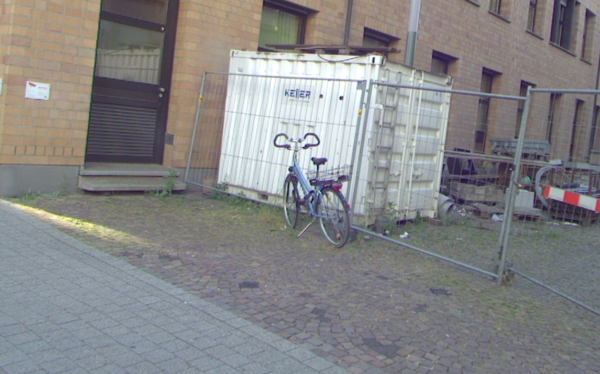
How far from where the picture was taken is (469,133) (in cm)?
1701

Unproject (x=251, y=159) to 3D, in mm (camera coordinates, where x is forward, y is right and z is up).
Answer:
(9465, -750, 423)

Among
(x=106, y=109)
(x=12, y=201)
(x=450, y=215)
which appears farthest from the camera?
(x=450, y=215)

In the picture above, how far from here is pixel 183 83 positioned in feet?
32.1

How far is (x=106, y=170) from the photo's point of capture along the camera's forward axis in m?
9.11

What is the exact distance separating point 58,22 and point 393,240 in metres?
5.38

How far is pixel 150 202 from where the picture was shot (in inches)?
348

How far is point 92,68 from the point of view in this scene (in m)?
8.65

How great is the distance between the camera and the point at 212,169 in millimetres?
10304

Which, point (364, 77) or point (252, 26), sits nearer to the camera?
point (364, 77)

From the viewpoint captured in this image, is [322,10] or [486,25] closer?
[322,10]

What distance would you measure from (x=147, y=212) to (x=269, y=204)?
1.63m

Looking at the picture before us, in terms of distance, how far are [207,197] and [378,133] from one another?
10.6ft

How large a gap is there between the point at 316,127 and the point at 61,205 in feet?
11.5

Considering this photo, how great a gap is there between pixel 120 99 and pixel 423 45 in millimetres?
8168

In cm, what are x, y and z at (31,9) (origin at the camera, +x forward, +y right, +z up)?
(796, -353, 228)

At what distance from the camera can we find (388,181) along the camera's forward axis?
8341 millimetres

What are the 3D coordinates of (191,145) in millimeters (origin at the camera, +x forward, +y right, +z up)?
(10021, -1802, 680)

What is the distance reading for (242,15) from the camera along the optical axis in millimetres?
10326

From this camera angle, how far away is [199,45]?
32.2ft

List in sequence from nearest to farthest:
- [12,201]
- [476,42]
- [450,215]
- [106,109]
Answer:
[12,201]
[106,109]
[450,215]
[476,42]

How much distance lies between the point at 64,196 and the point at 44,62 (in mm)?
1806

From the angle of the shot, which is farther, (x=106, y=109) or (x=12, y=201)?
(x=106, y=109)
